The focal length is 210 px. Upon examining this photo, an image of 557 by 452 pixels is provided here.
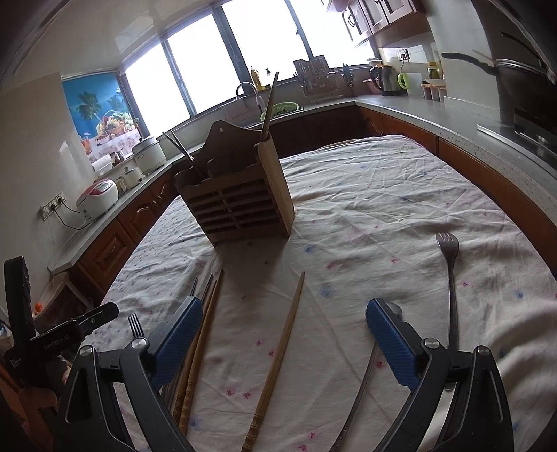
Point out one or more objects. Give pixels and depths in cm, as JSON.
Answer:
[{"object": "fork", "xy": [450, 278], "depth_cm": 16.7}, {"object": "single wooden chopstick", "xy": [278, 354], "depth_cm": 17.8}]

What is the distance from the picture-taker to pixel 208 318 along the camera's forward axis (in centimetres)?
23.2

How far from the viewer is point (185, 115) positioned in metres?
1.870

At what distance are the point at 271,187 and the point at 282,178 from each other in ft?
0.153

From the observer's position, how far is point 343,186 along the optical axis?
0.375 metres

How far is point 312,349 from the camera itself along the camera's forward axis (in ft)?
0.565

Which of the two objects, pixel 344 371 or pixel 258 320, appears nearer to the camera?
pixel 344 371

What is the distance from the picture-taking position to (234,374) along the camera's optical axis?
172 mm

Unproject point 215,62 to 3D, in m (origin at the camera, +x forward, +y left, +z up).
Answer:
(1.520, 0.678, 1.764)

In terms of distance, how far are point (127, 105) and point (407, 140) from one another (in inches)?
108.27

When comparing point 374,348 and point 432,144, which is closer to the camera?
point 374,348

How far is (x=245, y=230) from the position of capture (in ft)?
1.058

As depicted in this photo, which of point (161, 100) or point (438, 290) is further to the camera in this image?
point (161, 100)

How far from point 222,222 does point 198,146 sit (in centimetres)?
158.9

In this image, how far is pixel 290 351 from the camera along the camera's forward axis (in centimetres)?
17.7

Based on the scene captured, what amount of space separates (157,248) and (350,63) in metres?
2.129

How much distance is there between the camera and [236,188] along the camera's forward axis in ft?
0.906

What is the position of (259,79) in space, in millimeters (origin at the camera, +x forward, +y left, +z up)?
(1499, 205, 1403)
